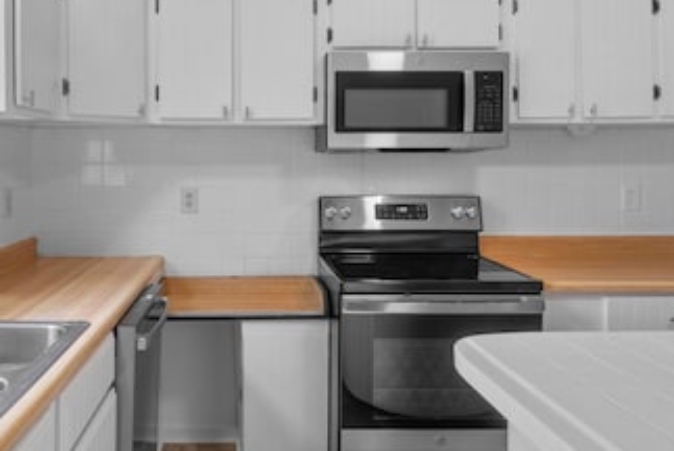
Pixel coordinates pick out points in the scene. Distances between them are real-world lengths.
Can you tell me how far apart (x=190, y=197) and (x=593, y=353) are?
7.15 ft

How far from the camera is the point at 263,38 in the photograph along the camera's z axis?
9.29 ft

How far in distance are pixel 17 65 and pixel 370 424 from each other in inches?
69.8

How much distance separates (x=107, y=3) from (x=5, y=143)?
2.45 ft

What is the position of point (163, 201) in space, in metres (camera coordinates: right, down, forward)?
(-0.83, -0.12, 3.14)

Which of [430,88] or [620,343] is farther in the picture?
[430,88]

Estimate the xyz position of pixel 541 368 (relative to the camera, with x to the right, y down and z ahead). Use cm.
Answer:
(34, 24, 124)

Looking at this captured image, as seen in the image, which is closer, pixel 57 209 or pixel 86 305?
pixel 86 305

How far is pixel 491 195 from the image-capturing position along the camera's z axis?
334 cm

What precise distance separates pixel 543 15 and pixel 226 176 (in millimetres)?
1566

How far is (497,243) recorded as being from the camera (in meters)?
3.32

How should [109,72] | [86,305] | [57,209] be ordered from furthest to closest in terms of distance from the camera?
[57,209] > [109,72] > [86,305]

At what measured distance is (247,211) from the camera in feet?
10.5

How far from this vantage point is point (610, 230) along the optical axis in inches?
135

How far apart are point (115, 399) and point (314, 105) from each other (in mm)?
1483

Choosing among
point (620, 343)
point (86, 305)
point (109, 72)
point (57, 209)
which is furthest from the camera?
point (57, 209)

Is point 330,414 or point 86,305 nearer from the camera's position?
point 86,305

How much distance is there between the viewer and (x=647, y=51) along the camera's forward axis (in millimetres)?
3069

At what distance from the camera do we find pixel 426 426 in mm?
2646

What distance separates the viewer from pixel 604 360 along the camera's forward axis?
131cm

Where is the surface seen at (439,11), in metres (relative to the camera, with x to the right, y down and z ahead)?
(0.43, -0.92, 2.94)

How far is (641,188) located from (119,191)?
2480mm

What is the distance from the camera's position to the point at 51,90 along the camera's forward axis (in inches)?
90.6
